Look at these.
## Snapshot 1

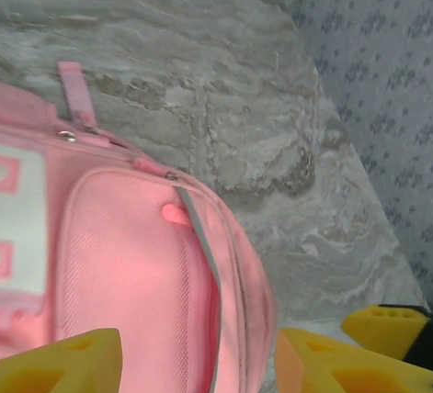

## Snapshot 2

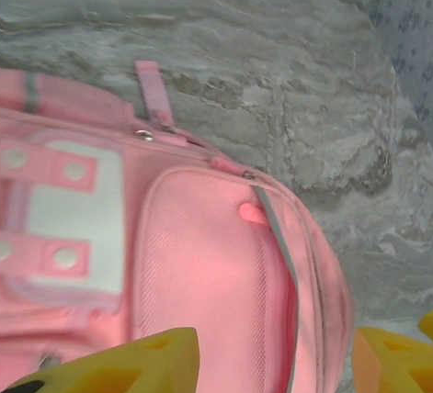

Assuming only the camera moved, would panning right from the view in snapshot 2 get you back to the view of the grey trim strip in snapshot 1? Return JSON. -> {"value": "yes"}
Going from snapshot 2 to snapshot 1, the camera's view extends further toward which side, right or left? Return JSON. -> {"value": "right"}
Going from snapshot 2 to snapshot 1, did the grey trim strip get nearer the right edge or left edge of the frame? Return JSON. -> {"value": "left edge"}
